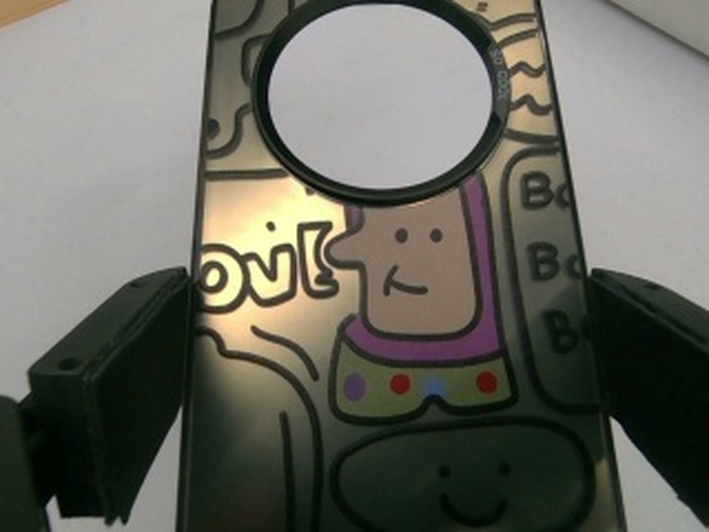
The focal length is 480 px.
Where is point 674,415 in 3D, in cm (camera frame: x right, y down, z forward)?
(4.5, 2.1, 6.9)

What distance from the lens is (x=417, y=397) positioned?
77 millimetres

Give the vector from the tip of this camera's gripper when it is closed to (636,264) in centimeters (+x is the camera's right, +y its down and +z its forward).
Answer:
(12.4, -0.7, 11.2)

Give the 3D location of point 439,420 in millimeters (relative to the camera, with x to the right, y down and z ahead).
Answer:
(13, 24, 77)

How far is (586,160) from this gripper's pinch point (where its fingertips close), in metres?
0.191

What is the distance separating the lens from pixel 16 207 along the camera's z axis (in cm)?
22.1

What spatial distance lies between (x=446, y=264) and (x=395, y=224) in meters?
0.011

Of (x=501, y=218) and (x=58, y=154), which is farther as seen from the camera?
(x=58, y=154)

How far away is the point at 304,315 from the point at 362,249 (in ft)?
0.050

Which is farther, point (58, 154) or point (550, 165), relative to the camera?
point (58, 154)

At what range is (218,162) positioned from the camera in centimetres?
8.8

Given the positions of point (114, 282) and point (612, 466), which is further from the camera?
point (114, 282)

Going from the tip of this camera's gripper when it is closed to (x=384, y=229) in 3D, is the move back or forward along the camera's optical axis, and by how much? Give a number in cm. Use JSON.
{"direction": "back", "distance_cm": 2.8}

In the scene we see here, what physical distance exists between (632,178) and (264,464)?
0.246 metres

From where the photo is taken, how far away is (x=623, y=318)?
0.254 feet

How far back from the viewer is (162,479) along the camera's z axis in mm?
168

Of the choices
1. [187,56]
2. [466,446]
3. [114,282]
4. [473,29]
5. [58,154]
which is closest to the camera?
[466,446]

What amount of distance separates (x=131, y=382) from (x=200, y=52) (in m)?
0.264

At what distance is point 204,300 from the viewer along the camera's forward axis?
0.083 m

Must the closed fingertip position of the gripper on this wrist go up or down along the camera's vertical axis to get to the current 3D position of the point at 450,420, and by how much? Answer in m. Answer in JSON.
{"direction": "down", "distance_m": 0.018}

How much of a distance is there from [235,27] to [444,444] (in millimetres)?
88

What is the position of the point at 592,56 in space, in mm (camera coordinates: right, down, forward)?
(143, -127, 294)

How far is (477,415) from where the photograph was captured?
0.077 meters

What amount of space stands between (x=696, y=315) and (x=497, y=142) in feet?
0.141

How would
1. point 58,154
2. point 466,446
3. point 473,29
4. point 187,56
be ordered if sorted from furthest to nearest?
point 187,56
point 58,154
point 473,29
point 466,446

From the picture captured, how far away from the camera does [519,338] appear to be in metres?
0.081

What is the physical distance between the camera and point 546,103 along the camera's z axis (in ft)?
0.310
